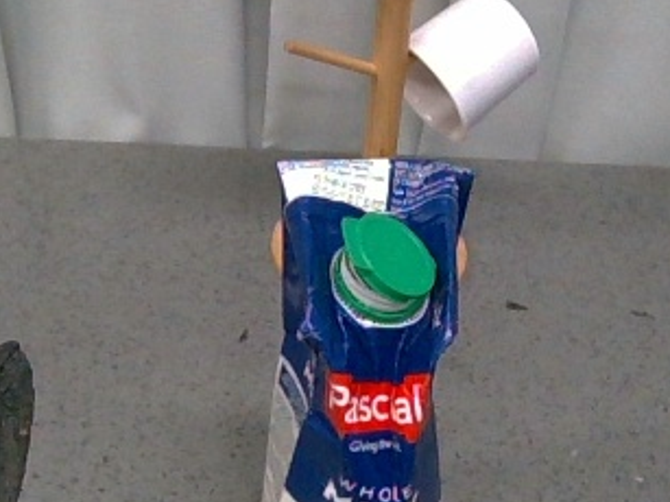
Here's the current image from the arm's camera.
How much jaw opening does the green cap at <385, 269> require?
3.0 centimeters.
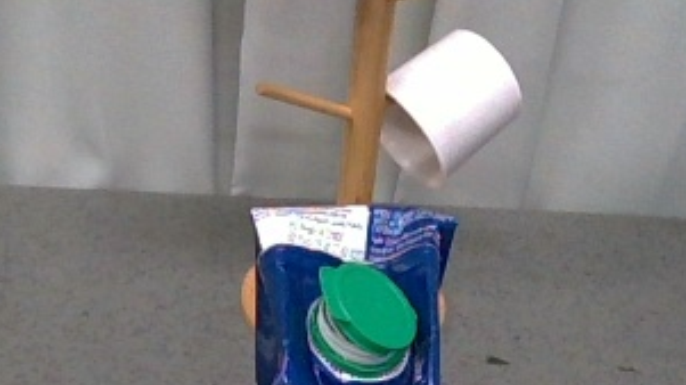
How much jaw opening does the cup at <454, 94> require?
8.6 centimeters.
